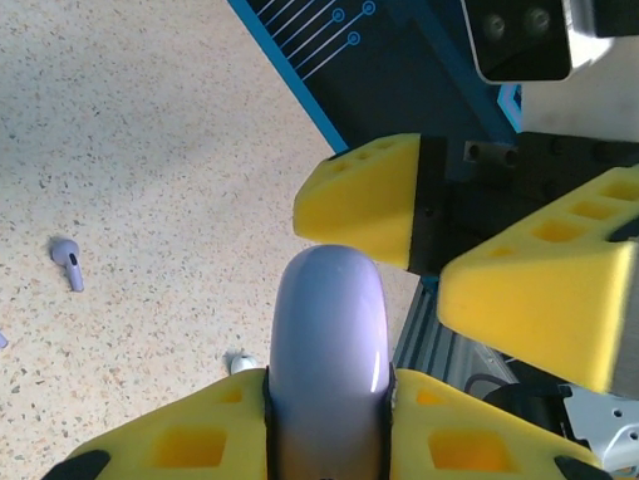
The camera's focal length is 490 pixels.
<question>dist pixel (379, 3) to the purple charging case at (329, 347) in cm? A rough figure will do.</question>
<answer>64 cm</answer>
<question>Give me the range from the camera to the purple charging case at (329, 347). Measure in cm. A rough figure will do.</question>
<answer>8 cm</answer>
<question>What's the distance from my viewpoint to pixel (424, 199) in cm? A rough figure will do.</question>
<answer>21 cm</answer>
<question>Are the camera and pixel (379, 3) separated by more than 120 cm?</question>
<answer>no</answer>
